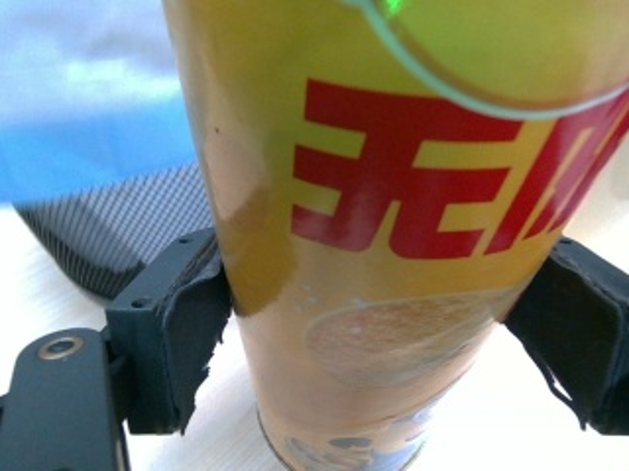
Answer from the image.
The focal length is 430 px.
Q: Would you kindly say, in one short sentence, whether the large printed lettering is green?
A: No, the large lettering is red.
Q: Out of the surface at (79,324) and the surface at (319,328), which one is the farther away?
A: the surface at (79,324)
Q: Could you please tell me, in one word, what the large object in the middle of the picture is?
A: Can
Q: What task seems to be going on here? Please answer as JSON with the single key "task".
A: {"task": "gripping a yellow can"}
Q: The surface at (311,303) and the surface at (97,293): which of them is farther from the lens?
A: the surface at (97,293)
